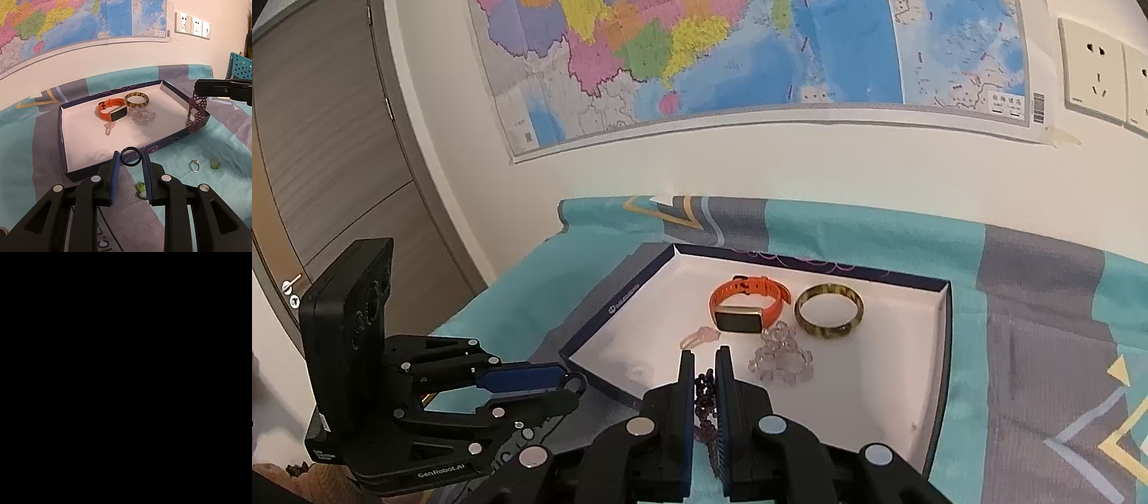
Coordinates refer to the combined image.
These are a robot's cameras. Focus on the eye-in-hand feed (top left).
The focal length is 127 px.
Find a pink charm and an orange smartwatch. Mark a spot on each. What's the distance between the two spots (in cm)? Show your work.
Pink charm: pixel (109, 128), depth ≈ 24.8 cm
Orange smartwatch: pixel (111, 111), depth ≈ 25.2 cm
Difference in the image plane ≈ 3.4 cm
Depth difference = 25.2 − 24.8 = 0.4 cm
Distance = √(difference in the image plane² + depth difference²) = √(3.4² + 0.4²) = 3.4 cm
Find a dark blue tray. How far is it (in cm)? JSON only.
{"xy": [62, 133], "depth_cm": 21.7}
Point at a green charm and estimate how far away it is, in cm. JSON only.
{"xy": [141, 187], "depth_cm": 15.9}
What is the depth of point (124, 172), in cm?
18.6
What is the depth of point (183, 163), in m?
0.192
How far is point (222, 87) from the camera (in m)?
0.107
